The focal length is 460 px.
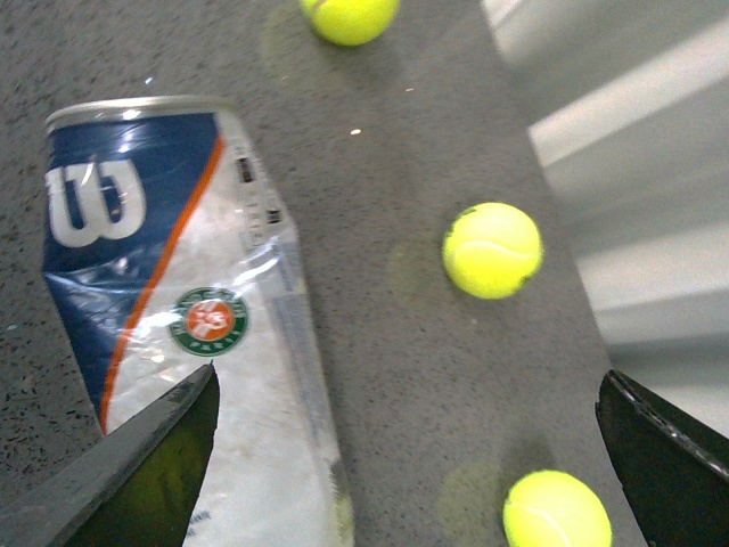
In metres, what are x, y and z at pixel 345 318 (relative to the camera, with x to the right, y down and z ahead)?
(-0.012, 0.025, 0.288)

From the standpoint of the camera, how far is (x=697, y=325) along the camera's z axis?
407 mm

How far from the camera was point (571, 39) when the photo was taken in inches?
17.34

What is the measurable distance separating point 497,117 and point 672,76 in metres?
0.143

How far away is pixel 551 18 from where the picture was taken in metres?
0.435

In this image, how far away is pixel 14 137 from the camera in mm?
203

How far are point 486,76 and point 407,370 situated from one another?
0.313 m

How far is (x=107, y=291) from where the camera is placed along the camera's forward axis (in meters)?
0.166

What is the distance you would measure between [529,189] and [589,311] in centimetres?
13.9

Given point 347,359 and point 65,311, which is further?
point 347,359

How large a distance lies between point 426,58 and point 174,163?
11.65 inches

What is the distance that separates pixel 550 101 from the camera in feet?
1.538

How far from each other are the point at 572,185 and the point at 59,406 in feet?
1.518

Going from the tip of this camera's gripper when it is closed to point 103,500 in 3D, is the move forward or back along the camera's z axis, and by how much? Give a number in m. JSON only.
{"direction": "back", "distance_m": 0.036}

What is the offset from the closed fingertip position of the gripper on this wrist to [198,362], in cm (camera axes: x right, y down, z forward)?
(-7.2, 1.0, 7.5)

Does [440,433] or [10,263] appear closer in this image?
[10,263]

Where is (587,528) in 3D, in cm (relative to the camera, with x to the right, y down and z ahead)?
(13.8, 15.4, 27.8)

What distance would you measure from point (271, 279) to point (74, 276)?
7.3cm

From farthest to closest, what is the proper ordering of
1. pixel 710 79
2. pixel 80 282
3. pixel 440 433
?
1. pixel 710 79
2. pixel 440 433
3. pixel 80 282

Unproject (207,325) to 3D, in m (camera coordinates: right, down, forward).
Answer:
(-0.061, 0.018, 0.177)

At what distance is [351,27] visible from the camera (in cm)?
30.4

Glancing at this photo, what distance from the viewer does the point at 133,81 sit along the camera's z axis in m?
0.241

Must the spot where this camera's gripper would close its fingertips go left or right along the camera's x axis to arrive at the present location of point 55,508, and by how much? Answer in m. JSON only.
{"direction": "left", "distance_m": 0.050}

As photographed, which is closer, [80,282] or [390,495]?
[80,282]

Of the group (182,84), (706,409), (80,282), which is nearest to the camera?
(80,282)

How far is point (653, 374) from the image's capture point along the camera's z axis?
1.514 feet

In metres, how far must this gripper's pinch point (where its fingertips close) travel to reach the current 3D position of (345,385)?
0.182
